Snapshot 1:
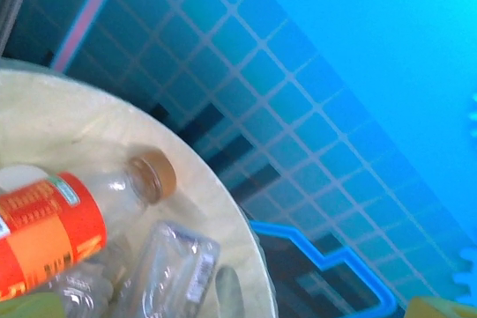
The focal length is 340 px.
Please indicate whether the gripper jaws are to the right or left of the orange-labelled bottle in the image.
right
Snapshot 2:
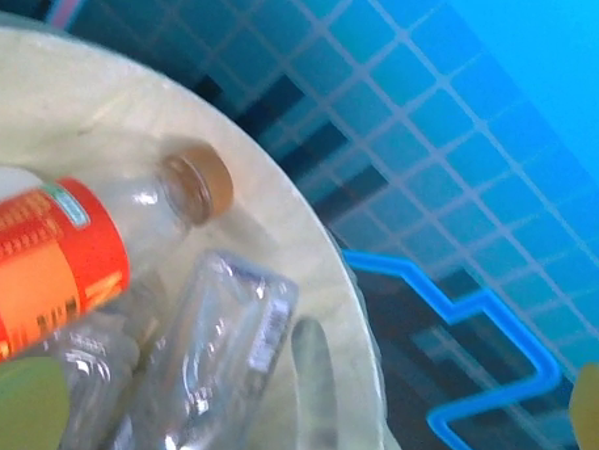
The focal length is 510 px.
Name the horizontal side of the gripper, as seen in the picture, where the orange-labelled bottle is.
left
